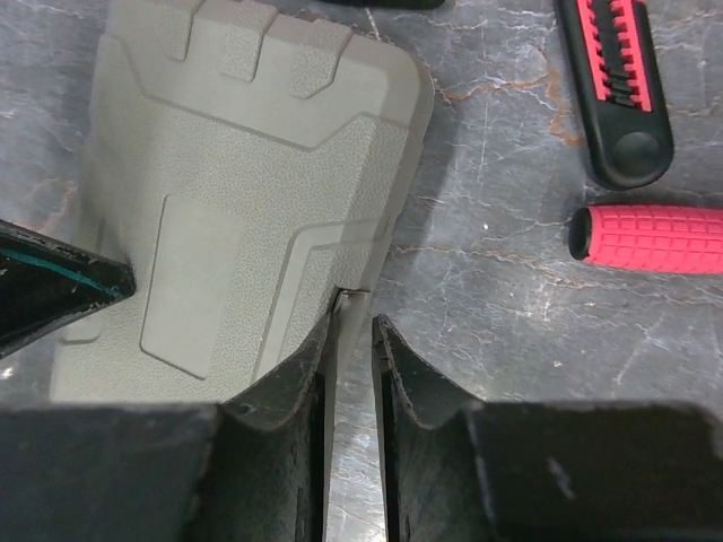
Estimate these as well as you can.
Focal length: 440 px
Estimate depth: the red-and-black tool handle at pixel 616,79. Roughly 14.3 centimetres.
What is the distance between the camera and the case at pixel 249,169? It's 14.7 centimetres away.
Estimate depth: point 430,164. It's 17.7 centimetres away.
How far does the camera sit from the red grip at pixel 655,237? About 14.1 centimetres.
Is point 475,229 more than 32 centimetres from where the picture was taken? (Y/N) N
